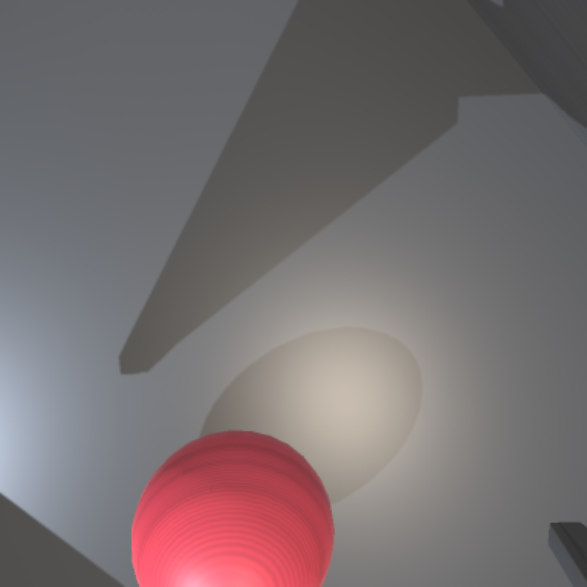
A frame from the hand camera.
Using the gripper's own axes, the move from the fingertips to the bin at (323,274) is 1.1 centimeters to the right, 4.3 centimeters up and 3.6 centimeters forward.
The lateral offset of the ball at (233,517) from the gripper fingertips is 0.6 centimeters to the left.
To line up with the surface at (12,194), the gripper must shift left.
